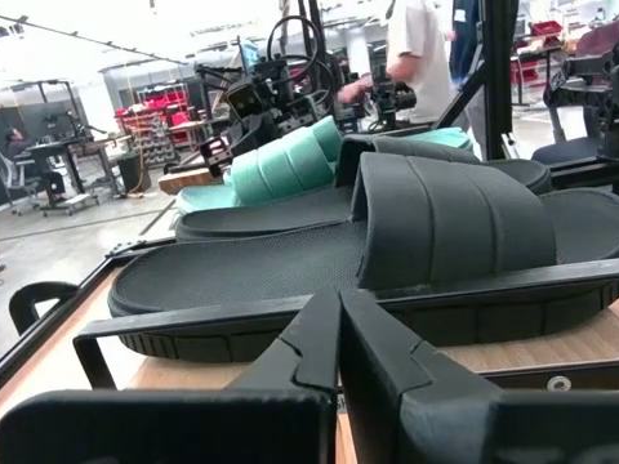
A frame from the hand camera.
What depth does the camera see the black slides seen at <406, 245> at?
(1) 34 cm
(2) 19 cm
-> (2) 19 cm
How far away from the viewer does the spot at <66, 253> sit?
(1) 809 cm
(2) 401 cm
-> (2) 401 cm
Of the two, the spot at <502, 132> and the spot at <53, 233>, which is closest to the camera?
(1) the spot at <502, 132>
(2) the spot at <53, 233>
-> (1) the spot at <502, 132>
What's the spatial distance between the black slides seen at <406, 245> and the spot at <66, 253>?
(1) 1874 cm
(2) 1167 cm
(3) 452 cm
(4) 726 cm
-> (3) 452 cm
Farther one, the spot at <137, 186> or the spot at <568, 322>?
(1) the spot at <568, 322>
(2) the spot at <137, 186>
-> (2) the spot at <137, 186>
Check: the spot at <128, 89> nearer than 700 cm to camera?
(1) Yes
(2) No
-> (1) Yes
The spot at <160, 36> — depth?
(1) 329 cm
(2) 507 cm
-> (2) 507 cm
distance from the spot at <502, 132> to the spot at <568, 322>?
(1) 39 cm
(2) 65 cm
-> (2) 65 cm
